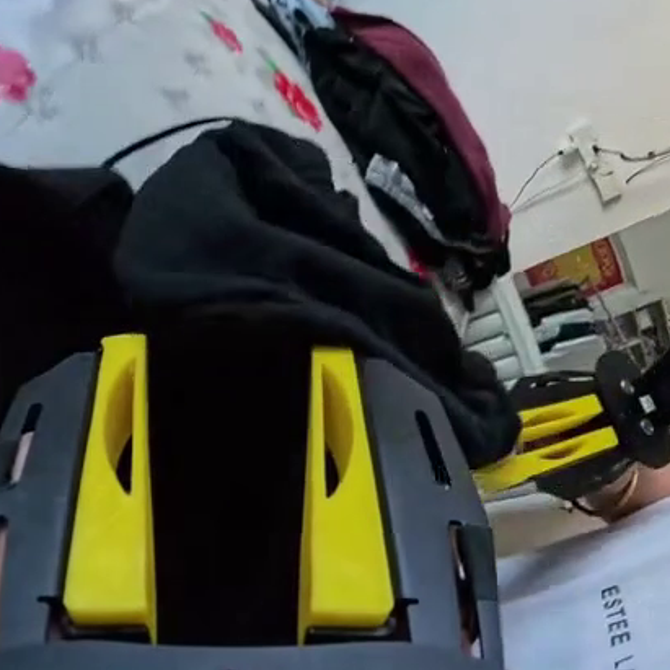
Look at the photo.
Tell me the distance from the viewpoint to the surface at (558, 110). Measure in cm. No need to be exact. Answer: Close to 169 centimeters.
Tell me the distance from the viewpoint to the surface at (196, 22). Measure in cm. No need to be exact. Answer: Close to 56 centimeters.
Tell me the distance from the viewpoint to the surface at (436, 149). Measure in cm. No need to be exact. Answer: Close to 90 centimeters.
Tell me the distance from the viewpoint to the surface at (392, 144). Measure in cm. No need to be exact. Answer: Close to 87 centimeters.
